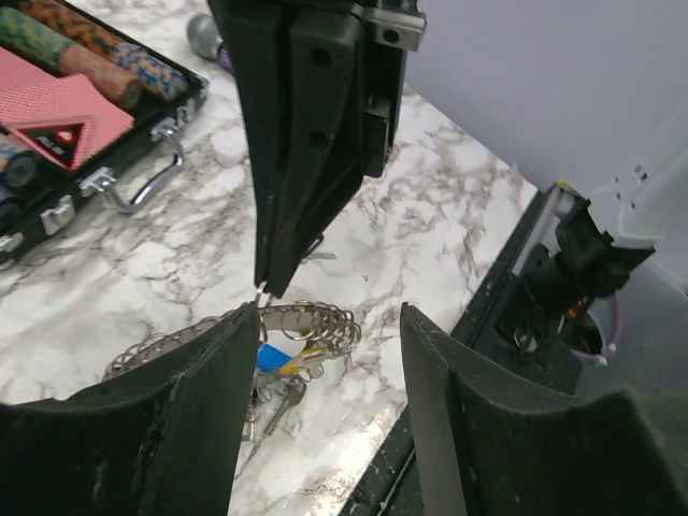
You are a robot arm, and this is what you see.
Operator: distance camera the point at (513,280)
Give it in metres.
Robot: about 0.551m
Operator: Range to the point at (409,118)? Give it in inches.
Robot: about 26.8in
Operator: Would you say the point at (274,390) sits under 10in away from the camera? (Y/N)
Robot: N
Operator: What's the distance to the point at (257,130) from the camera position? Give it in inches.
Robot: about 6.7in
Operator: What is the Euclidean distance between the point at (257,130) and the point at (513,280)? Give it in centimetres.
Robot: about 46.4cm
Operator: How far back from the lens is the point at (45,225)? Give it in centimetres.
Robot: about 32.4cm
